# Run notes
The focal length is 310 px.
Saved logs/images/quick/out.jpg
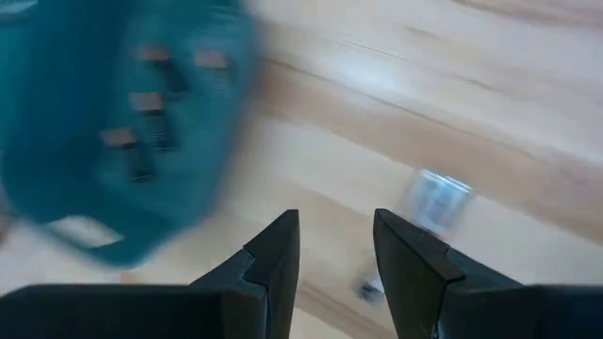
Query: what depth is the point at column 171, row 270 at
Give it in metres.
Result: Around 0.270 meters.
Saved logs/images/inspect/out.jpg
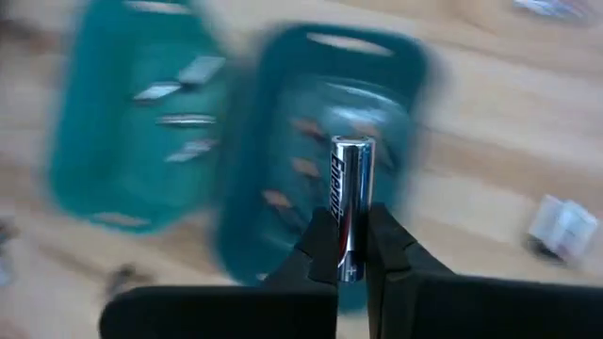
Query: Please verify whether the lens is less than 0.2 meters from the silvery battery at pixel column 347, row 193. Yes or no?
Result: Yes.
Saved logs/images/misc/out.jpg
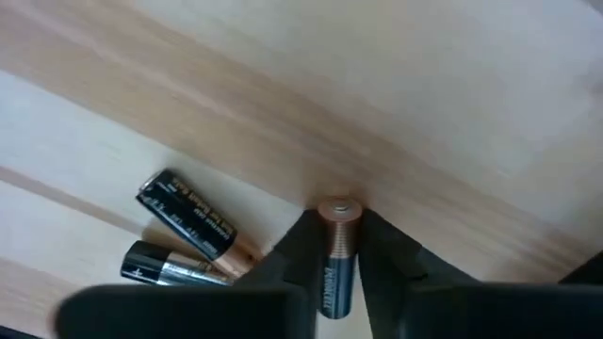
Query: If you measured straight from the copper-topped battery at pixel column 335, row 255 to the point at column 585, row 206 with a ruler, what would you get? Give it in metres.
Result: Best guess: 0.081 meters.
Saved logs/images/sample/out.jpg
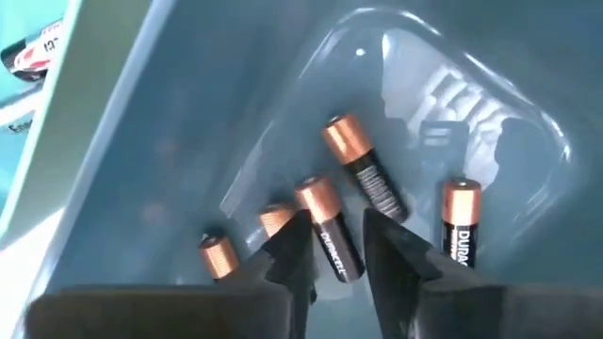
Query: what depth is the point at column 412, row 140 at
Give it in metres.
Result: That's 0.126 meters.
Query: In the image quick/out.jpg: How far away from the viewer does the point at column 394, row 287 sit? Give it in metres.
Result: It's roughly 0.084 meters from the lens.
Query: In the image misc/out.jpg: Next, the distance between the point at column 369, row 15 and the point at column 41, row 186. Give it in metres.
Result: Just about 0.109 meters.
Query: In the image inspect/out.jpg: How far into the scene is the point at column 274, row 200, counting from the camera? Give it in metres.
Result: Close to 0.310 meters.
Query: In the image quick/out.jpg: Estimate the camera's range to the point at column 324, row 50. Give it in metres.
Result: Roughly 0.229 meters from the viewpoint.
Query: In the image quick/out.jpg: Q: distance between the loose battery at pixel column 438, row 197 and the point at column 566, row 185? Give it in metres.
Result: About 0.075 meters apart.
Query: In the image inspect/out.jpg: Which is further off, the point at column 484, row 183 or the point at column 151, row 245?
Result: The point at column 151, row 245, it's more distant.
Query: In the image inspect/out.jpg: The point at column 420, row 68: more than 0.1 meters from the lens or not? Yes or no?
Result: Yes.
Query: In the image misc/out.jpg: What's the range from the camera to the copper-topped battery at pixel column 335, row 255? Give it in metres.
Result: Somewhere near 0.094 meters.
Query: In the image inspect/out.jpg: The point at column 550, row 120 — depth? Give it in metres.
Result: Its depth is about 0.268 meters.
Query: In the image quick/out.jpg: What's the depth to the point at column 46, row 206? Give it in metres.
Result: It's about 0.212 meters away.
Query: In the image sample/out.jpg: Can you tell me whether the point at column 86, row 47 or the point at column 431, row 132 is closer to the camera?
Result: The nearer one is the point at column 86, row 47.
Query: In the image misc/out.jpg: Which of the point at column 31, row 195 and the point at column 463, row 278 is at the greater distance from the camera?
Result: The point at column 31, row 195 is further away.
